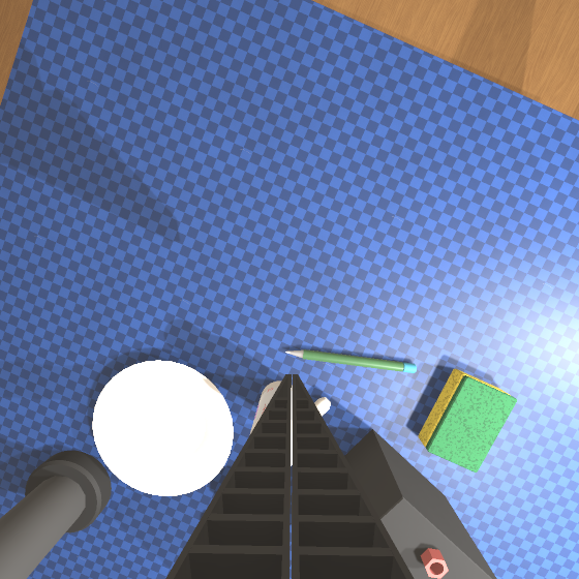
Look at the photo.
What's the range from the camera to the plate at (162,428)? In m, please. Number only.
0.325
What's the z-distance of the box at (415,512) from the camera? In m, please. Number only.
0.227
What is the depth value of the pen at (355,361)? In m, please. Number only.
0.304
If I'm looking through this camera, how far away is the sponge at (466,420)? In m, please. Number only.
0.289
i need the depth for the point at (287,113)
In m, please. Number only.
0.292
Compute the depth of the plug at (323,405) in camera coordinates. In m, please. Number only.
0.310
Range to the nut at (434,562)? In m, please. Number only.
0.230
